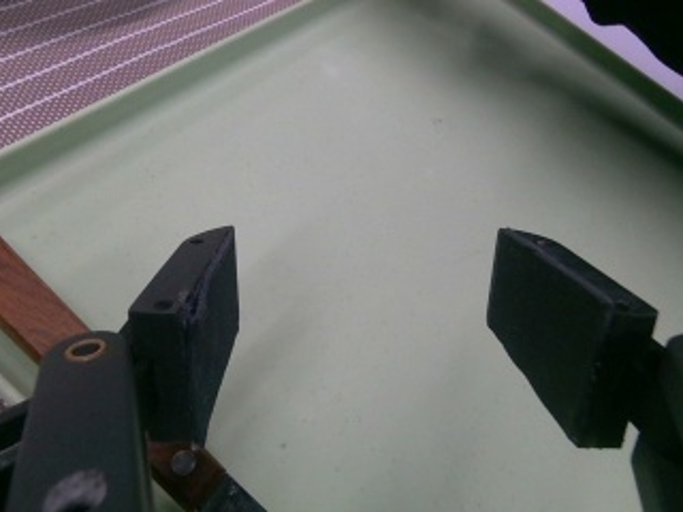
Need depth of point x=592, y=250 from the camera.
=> 23.2 cm
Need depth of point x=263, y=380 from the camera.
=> 14.5 cm
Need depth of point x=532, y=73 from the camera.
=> 30.0 cm
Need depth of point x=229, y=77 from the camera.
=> 20.6 cm
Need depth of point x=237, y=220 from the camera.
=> 17.1 cm
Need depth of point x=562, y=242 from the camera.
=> 22.8 cm
